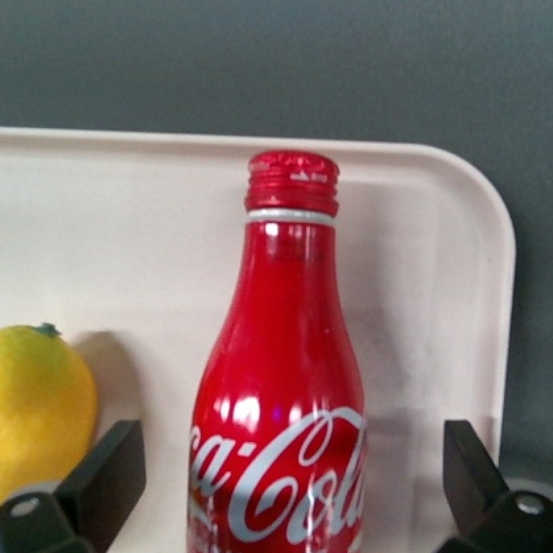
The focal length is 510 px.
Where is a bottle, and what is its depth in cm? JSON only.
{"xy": [277, 422], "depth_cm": 13.3}
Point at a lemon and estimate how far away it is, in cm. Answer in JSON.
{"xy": [4, 422], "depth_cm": 15.1}
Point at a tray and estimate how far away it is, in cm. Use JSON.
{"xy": [104, 235], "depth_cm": 20.3}
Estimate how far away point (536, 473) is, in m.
0.170
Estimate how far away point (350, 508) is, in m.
0.142
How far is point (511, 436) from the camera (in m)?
0.172
